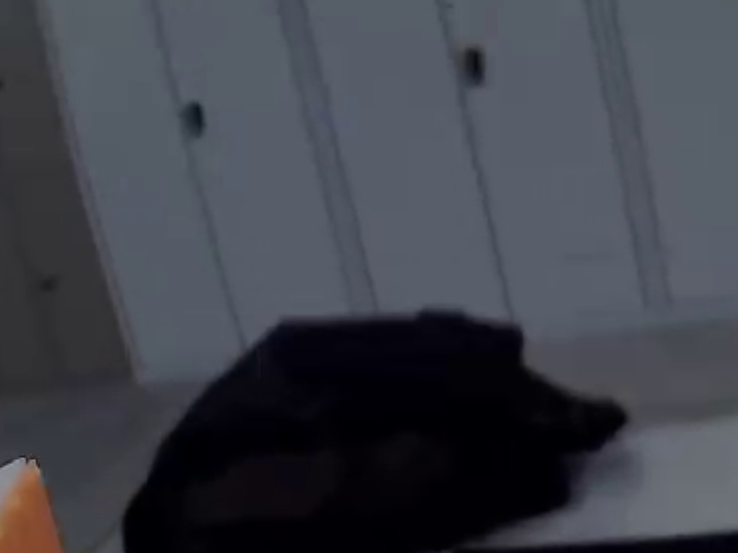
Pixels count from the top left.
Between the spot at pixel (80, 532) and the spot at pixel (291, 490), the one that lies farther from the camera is the spot at pixel (80, 532).
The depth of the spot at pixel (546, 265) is 3.6 metres.
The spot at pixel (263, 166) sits 3.7 metres from the camera.
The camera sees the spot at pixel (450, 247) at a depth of 3.6 metres.
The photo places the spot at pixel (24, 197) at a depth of 4.0 metres.
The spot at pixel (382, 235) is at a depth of 3.7 metres.
